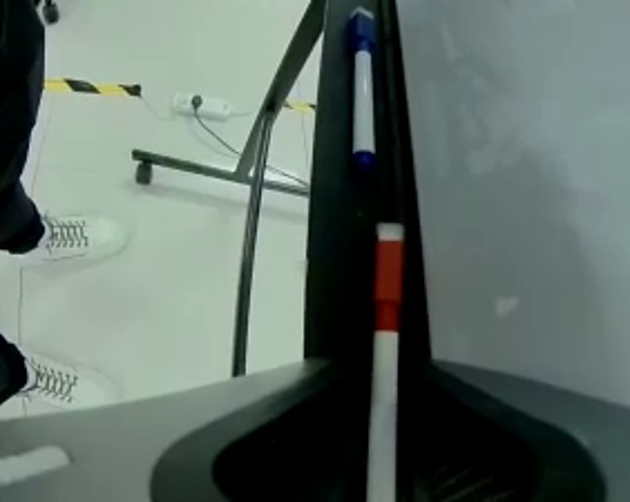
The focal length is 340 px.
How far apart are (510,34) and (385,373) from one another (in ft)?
0.434

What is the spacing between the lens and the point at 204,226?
2.957 feet

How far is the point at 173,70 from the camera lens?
3.114ft

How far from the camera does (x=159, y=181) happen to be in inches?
34.55

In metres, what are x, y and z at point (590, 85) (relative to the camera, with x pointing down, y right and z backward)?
(-0.044, 0.076, -0.066)

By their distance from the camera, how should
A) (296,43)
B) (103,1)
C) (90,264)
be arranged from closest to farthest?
(296,43), (90,264), (103,1)

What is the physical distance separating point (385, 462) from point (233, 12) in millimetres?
1376

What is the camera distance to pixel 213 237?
0.904 metres

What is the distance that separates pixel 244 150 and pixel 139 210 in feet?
1.056

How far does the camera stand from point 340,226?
0.140 meters

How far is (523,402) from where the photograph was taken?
6.8 centimetres

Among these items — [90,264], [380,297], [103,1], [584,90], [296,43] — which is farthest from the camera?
[103,1]

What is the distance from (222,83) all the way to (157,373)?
846 mm

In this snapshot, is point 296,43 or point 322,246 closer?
point 322,246

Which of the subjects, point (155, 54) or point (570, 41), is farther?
point (155, 54)

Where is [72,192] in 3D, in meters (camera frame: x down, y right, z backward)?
(-0.123, -0.626, -0.797)

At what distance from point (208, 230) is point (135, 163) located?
0.891 ft

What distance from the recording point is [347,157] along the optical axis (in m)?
0.147

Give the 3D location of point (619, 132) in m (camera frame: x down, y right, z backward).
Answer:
(-0.027, 0.076, -0.059)

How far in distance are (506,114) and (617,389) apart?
9.0 centimetres

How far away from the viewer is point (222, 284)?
2.918 feet

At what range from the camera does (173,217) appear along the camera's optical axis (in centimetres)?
87.7
